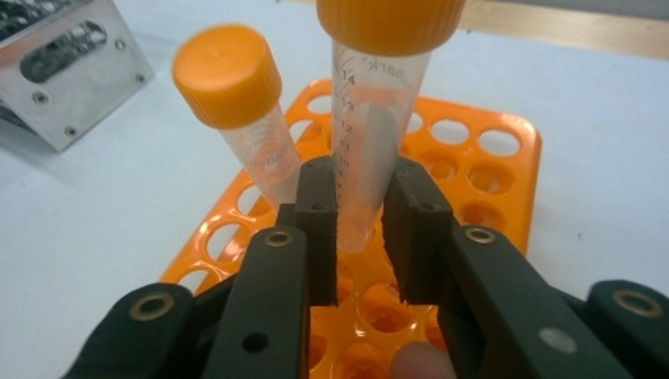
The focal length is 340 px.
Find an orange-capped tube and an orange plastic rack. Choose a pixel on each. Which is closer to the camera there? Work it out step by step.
Orange-capped tube: pixel (224, 67), depth ≈ 6.8 cm
Orange plastic rack: pixel (475, 146), depth ≈ 15.5 cm
Comparison: 6.8 < 15.5
Closer: orange-capped tube
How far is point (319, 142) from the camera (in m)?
0.167
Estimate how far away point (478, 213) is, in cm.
13.7
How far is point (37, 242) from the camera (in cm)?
20.8
